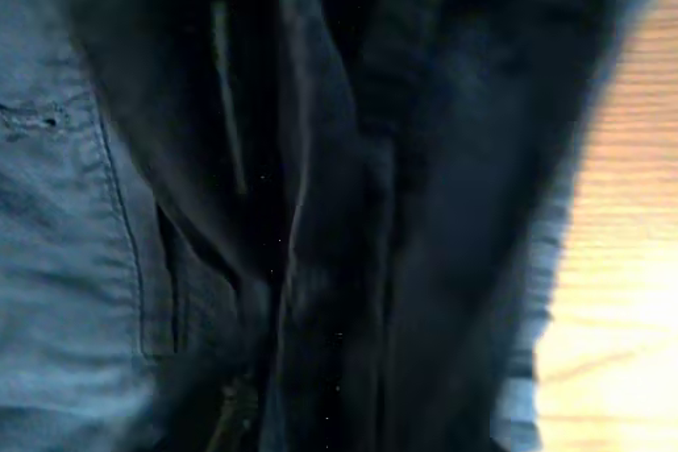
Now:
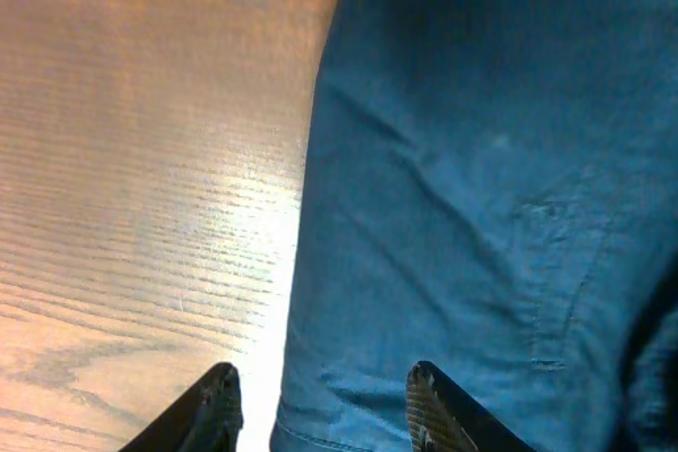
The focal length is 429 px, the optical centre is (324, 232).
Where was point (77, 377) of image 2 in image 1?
out of view
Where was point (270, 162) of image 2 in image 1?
out of view
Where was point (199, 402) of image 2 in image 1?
on the gripper
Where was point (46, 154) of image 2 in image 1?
out of view
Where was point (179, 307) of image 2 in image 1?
out of view
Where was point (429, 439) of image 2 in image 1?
on the gripper
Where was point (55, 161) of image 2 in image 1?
out of view
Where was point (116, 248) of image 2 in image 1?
out of view
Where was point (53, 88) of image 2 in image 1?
out of view
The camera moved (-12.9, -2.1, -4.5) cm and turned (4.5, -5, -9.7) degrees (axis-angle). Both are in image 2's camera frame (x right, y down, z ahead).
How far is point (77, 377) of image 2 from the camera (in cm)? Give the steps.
In image 1: out of view, so can't triangulate
Depth by eye ≈ 25.6 cm
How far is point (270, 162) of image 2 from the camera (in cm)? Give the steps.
In image 1: out of view, so can't triangulate
Depth by eye ≈ 20.3 cm
